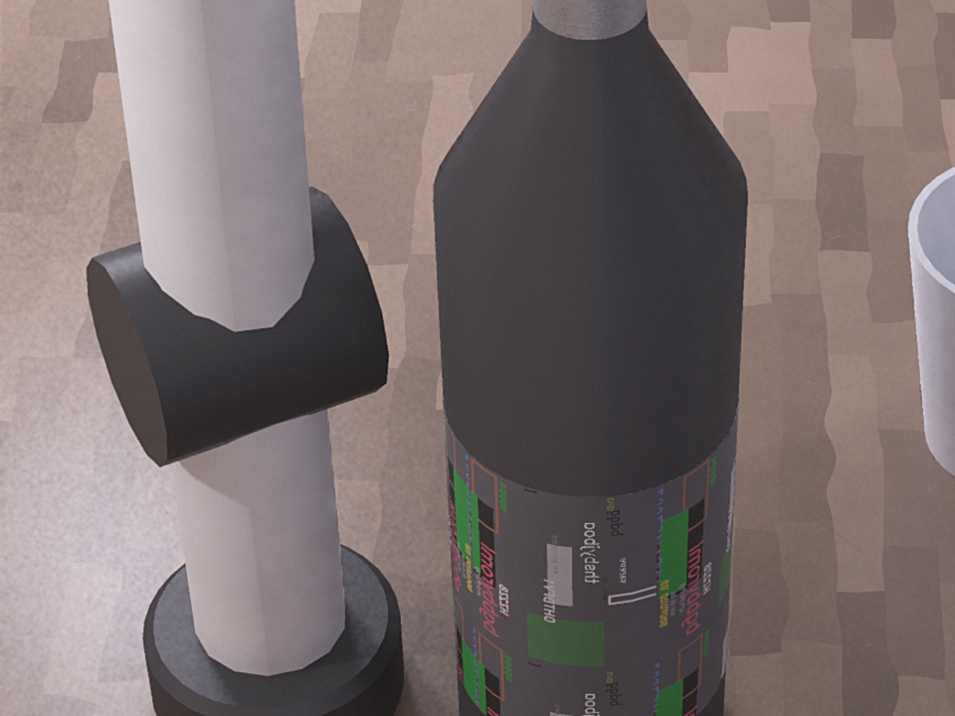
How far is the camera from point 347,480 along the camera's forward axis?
103.0 cm

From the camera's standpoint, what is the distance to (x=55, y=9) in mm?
1253

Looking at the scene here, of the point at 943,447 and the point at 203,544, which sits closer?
the point at 203,544

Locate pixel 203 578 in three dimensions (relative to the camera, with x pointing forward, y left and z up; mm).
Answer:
(895, 87, -70)

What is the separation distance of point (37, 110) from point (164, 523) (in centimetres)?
25.8

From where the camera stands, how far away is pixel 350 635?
927 mm

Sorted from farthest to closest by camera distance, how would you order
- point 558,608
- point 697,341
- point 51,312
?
point 51,312 > point 558,608 > point 697,341

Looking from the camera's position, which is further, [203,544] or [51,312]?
[51,312]

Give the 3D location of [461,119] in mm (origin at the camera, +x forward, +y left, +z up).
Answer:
(1186, 7, 101)

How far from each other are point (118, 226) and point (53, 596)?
0.667 feet

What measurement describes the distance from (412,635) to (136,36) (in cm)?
30.0

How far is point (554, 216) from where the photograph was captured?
29.41 inches

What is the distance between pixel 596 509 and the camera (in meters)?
0.81

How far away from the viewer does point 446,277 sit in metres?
0.78

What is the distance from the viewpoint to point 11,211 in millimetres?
1150

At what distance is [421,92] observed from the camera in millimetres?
1201

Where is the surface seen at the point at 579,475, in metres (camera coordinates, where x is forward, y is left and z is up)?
(0.798, -0.029, -0.034)

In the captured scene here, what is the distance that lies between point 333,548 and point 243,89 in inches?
7.84

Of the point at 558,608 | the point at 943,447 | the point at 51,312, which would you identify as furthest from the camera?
the point at 51,312

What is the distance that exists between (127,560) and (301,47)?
310 millimetres

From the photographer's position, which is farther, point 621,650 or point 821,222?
point 821,222

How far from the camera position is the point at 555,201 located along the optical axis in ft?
2.45

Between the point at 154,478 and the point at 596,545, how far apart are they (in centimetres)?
26.6
